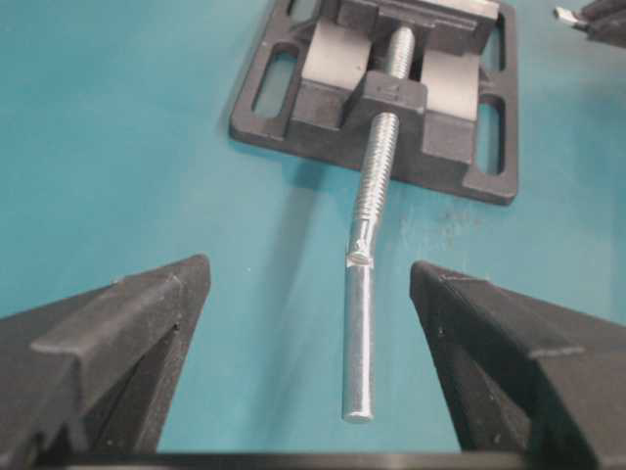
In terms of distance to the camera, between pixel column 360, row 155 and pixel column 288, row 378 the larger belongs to pixel column 360, row 155.
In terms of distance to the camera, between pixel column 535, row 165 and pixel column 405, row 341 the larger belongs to pixel column 535, row 165.
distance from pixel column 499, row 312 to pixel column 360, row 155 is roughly 232 millimetres
